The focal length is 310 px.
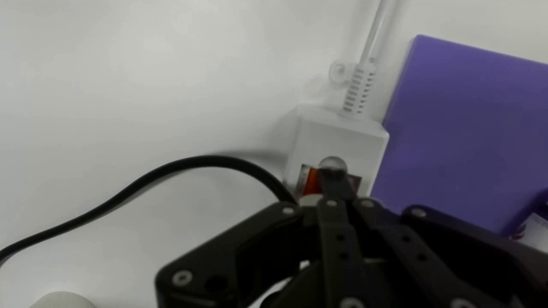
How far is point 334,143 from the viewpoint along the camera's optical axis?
16.5cm

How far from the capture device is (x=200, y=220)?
0.738 ft

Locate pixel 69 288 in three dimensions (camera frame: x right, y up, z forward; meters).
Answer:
(-0.166, -0.107, 0.253)

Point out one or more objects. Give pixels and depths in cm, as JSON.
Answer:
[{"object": "red rocker switch", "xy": [311, 181], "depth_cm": 17.0}]

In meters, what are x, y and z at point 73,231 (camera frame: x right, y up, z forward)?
(-0.152, -0.057, 0.236)

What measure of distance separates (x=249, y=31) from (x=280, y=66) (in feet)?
0.090

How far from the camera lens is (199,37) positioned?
0.188 meters

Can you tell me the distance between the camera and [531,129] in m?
0.188

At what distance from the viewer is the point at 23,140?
0.217 meters

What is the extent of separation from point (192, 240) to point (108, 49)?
139 mm

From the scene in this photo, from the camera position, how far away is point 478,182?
20.1 centimetres

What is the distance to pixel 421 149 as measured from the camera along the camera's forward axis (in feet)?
0.648

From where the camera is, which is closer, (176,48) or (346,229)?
(346,229)

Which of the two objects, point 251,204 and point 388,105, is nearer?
point 388,105

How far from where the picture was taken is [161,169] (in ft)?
0.700

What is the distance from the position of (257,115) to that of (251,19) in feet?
0.184

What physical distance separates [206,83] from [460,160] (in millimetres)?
166

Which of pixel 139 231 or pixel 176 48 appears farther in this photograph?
pixel 139 231
